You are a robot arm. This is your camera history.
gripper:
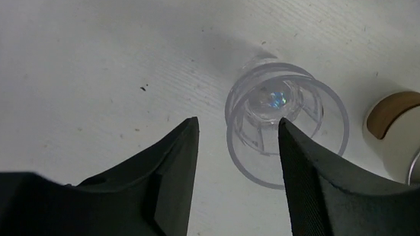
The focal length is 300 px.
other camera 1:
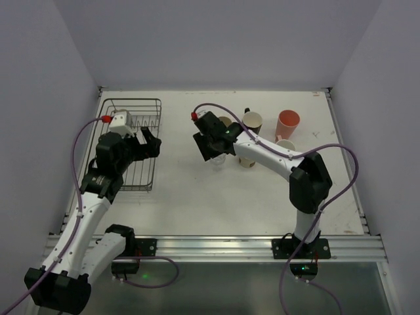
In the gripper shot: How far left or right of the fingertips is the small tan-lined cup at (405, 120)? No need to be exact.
right 120 millimetres
